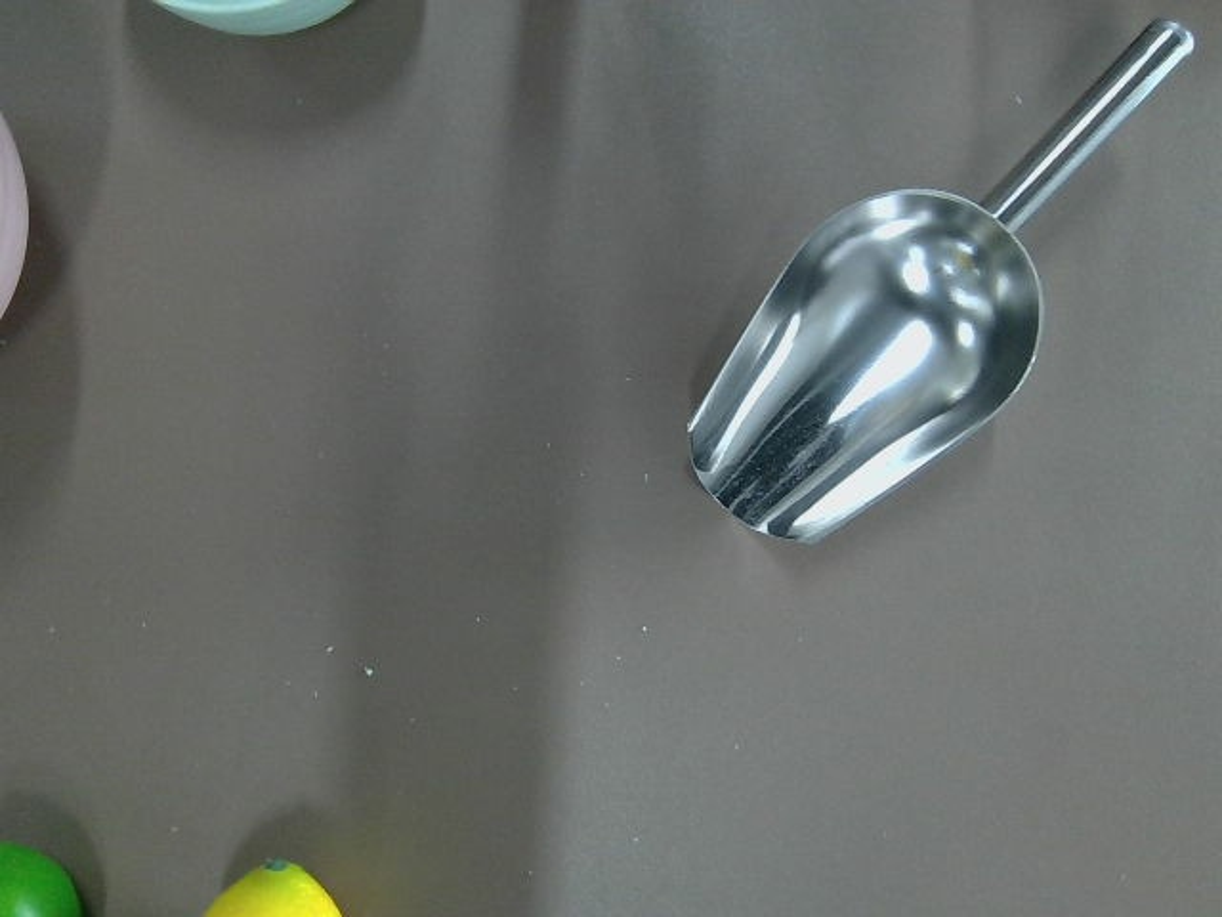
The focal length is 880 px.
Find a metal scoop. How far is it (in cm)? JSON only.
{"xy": [871, 362], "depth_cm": 34.9}
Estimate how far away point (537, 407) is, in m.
0.378
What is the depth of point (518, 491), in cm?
37.7
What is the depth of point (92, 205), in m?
0.391
